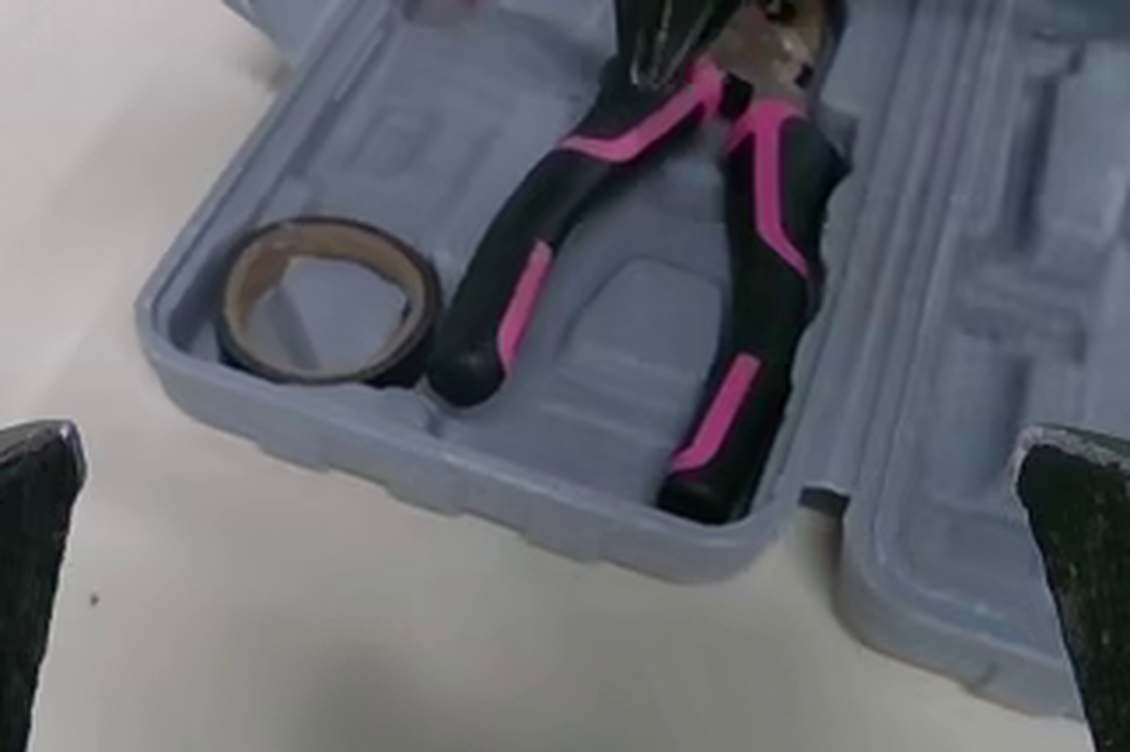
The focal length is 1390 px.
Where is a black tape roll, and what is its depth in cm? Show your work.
Location: (267, 250)
Opposite edges: (222, 298), (439, 304)
Span in the image = sqrt((439 - 222)^2 + (304 - 298)^2) = 217 px
Actual span: about 4.0 cm
Depth = focal length * actual span / span in the image = 1390 * 4.0 / 217 = 25.6 cm
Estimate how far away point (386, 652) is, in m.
0.227
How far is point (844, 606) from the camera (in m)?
0.227
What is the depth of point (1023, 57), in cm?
30.5
